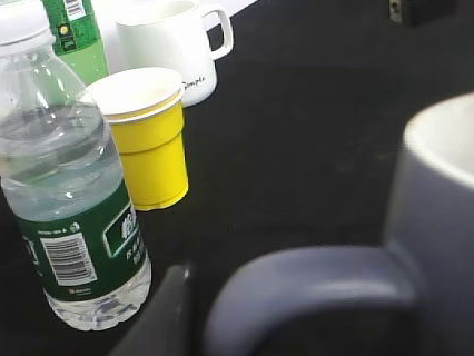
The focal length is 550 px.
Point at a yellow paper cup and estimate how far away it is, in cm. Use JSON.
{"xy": [122, 104], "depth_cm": 37.8}
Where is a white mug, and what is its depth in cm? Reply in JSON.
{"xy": [161, 33], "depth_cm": 51.8}
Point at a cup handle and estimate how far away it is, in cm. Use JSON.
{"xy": [208, 9], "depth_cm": 56.1}
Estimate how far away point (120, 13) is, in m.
0.592
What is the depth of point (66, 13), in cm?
43.4
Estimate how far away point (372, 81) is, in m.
0.510
